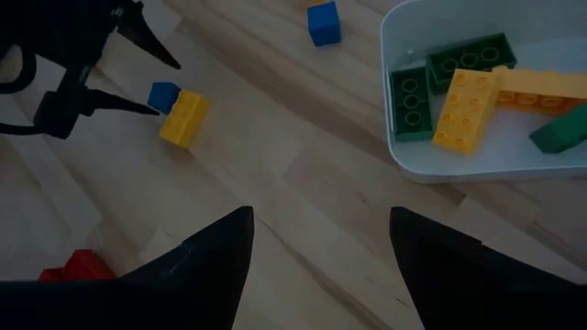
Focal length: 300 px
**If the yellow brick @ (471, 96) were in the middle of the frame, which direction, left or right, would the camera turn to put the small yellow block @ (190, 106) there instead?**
Left.

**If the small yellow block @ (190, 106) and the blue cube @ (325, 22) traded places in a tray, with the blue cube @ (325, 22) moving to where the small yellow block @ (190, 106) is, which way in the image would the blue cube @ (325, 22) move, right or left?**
Left.

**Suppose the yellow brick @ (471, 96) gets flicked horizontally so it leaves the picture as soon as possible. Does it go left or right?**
Right.

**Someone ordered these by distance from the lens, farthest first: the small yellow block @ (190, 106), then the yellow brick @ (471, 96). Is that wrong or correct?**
Correct.

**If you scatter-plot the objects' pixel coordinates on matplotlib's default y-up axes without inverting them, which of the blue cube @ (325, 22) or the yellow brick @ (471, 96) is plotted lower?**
The blue cube.

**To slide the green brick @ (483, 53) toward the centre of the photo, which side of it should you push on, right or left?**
Right.

